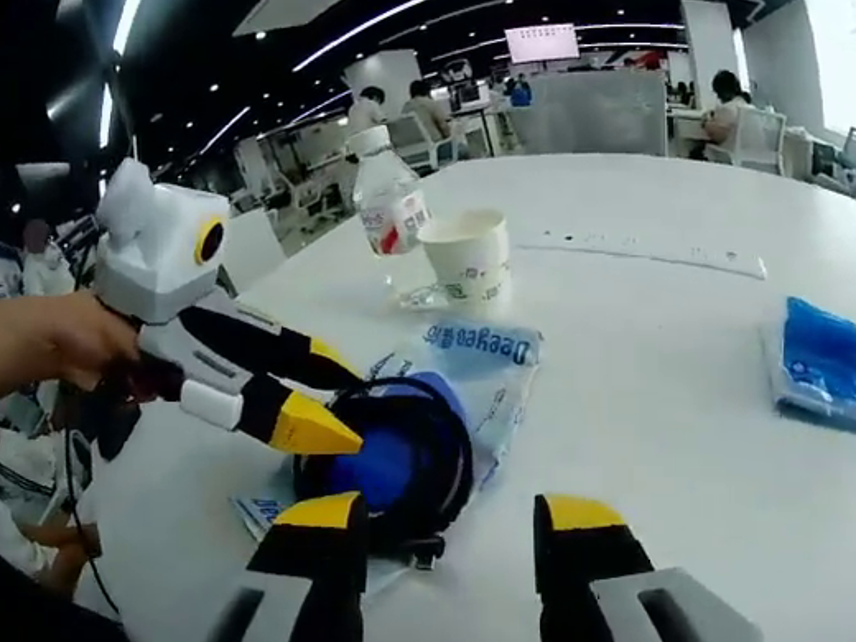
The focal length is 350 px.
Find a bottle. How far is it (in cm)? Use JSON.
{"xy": [389, 200], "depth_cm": 28.5}
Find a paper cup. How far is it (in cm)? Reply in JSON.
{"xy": [466, 246], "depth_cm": 26.1}
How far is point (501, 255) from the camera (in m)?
0.278
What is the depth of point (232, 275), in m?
1.794
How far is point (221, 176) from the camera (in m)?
4.285
